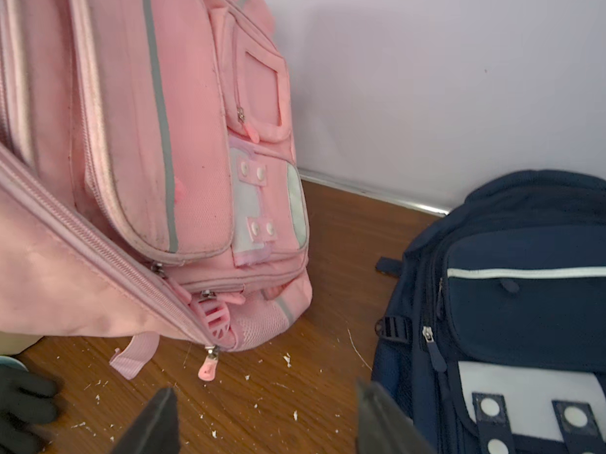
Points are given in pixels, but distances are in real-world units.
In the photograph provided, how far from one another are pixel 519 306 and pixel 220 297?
312 mm

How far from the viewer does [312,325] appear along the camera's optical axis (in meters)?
0.462

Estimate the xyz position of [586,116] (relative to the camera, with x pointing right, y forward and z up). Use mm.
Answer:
(295, 417, 112)

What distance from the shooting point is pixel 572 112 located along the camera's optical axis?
0.418 meters

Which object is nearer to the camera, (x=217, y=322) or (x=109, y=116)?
(x=109, y=116)

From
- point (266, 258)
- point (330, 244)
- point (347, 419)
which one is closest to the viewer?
point (266, 258)

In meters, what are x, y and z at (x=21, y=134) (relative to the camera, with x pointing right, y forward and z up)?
(-0.136, 0.135, 0.042)

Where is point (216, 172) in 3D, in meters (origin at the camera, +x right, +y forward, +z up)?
(-0.070, 0.255, 0.040)

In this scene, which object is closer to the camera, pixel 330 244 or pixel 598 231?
pixel 598 231

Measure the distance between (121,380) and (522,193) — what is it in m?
0.554

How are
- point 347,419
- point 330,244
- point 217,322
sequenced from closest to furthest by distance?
point 217,322 → point 347,419 → point 330,244

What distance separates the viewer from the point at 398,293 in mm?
446

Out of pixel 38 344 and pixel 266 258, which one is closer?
pixel 266 258

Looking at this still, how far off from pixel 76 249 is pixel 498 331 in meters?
0.391

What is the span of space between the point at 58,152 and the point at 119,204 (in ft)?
0.130

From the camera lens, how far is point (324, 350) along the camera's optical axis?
439 millimetres

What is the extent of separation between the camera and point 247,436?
14.65 inches

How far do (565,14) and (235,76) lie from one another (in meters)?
0.310

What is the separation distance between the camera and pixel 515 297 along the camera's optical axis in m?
0.395

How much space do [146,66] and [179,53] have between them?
40mm

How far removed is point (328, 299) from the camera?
19.18 inches

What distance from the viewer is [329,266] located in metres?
0.524

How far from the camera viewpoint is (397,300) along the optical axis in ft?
1.448
